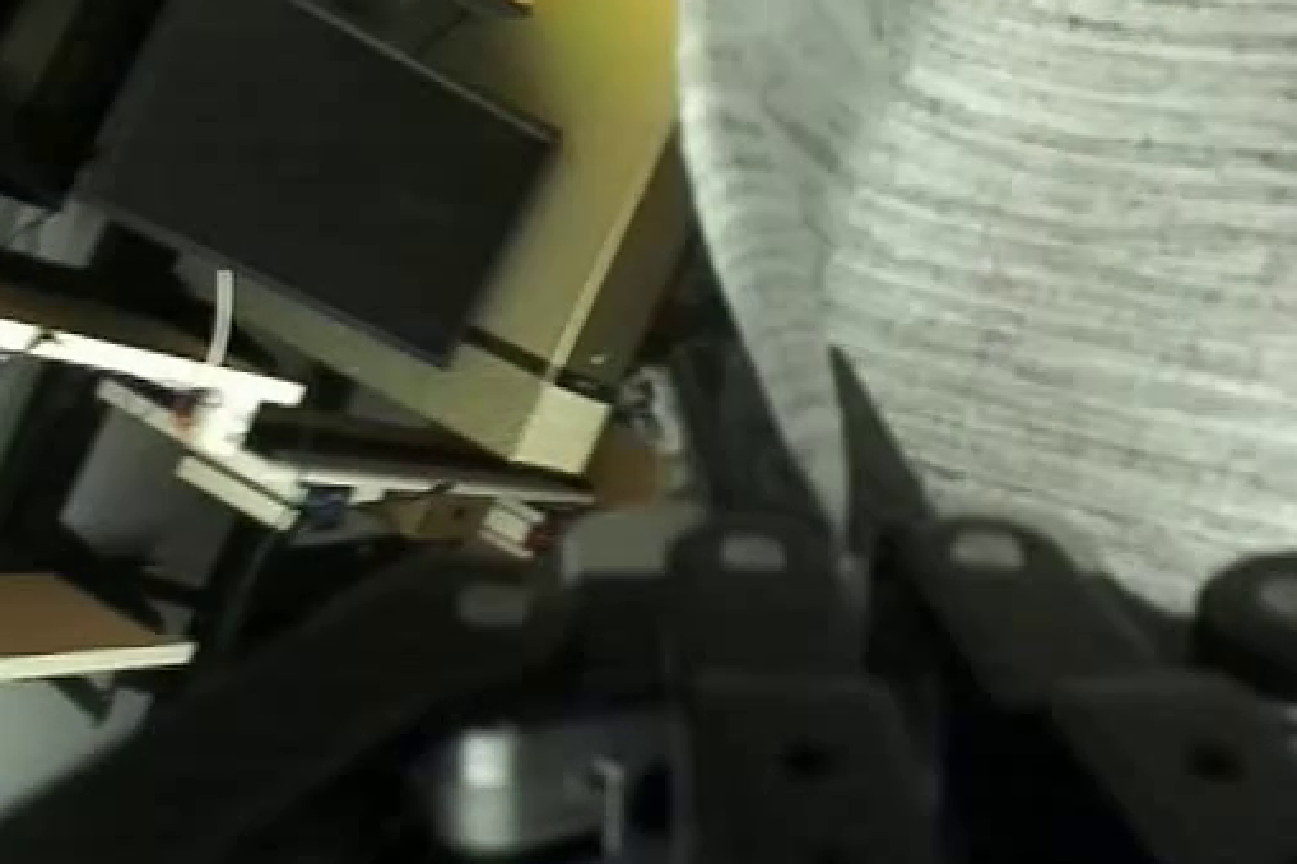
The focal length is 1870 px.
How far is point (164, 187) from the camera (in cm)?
236.7
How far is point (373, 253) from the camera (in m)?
2.477
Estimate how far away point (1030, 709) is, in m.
0.106
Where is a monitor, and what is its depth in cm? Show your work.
Location: (335, 146)
Endpoints: (131, 66), (502, 259)
Apparent size = √((502 − 131)² + (259 − 66)²) = 418 px
Actual size ≈ 56.6 cm
Distance from the camera = focal length × actual size ÷ apparent size = 1870 × 56.6 ÷ 418 = 253.2 cm
